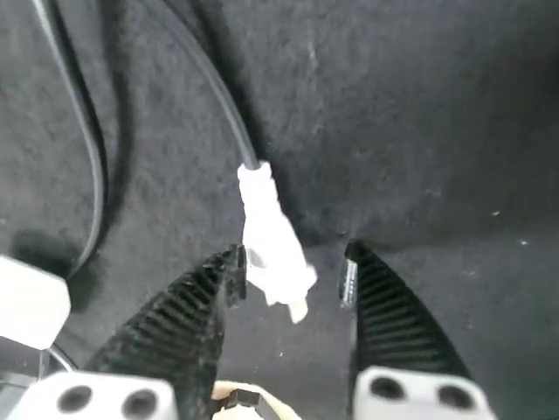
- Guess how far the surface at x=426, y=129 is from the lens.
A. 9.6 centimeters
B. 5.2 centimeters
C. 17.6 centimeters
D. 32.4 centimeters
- A
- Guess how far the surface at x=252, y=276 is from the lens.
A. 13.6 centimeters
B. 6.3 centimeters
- A
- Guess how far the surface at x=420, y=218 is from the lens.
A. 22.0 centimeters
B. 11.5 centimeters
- B
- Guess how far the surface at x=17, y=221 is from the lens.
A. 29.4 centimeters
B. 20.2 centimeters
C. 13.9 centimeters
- C
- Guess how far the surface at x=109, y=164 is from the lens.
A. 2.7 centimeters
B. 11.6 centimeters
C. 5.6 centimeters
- B
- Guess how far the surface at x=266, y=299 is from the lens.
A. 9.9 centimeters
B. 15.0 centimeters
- B
